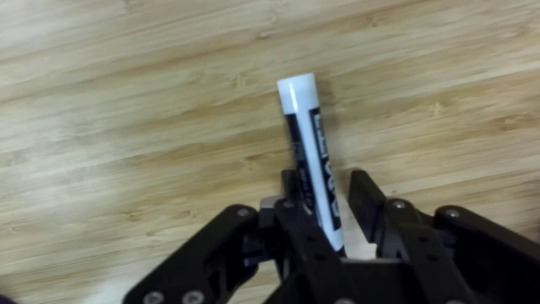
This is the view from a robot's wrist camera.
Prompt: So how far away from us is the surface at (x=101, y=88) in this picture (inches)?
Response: roughly 6 inches

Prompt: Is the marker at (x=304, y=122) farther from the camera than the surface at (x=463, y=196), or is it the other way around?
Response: the surface at (x=463, y=196)

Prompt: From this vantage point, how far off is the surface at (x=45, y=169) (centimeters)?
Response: roughly 17 centimeters

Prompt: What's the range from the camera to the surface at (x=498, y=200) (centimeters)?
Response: roughly 18 centimeters

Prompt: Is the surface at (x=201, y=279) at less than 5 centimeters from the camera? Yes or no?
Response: no

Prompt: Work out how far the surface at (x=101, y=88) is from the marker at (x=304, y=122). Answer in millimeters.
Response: roughly 109 millimeters

